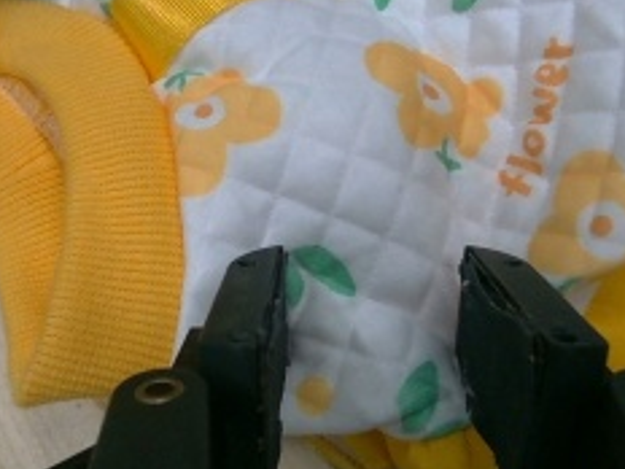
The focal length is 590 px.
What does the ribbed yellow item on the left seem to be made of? Knitted fabric
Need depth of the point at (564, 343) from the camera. Roughly 6.8 centimeters.
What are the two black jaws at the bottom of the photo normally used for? They are normally used for gripping and picking up objects.
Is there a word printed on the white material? Yes, a word is printed on it in orange letters.
